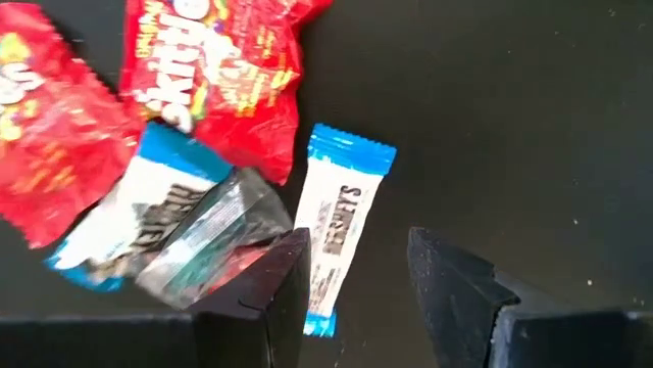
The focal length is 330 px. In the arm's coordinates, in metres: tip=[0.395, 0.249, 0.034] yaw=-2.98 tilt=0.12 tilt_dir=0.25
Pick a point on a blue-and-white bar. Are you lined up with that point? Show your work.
Blue-and-white bar: pixel (337, 220)
Where the gripper would land: (367, 204)
Offset right in the image ~ -0.012 m
Offset up in the image ~ -0.006 m
Image right, in the arm's axes = (cos(yaw), sin(yaw)) = (cos(-2.98), sin(-2.98)) = (-0.987, -0.161)
Image up, in the arm's axes = (-sin(yaw), cos(yaw)) = (0.161, -0.987)
Move = offset right * image right + offset up * image up = -0.012 * (-0.987, -0.161) + (-0.006) * (0.161, -0.987) = (0.011, 0.008) m
New position = tip + move = (0.395, 0.249) + (0.011, 0.008) = (0.406, 0.257) m
Distance to move = sqrt(0.011**2 + 0.008**2) = 0.014 m
Lined up (within 0.02 m)? 0.014 < 0.02, so yes
